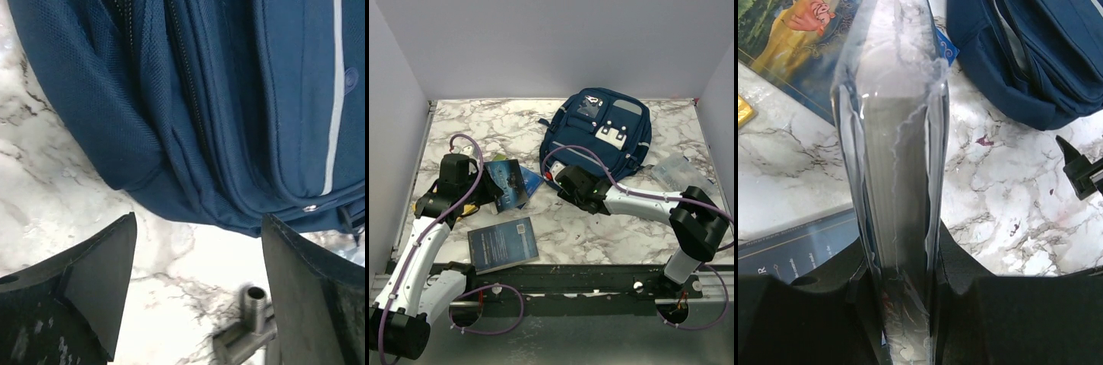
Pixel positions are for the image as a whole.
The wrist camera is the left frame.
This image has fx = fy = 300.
end effector lateral offset to the small metal threaded stub seen at (253, 303):
Right by 4 cm.
the small metal threaded stub seen at (253, 303) depth (from camera):
27 cm.
